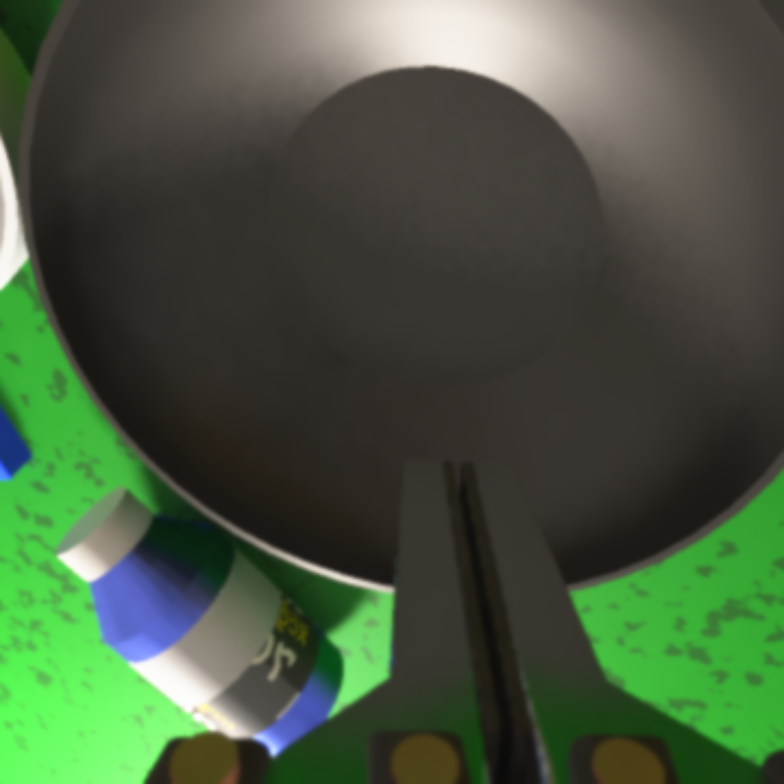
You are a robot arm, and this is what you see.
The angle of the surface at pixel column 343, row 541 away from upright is 19°.
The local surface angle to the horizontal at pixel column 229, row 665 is 46°.
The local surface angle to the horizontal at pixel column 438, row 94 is 0°.
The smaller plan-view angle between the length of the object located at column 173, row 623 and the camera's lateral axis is 53°.
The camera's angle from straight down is 38°.
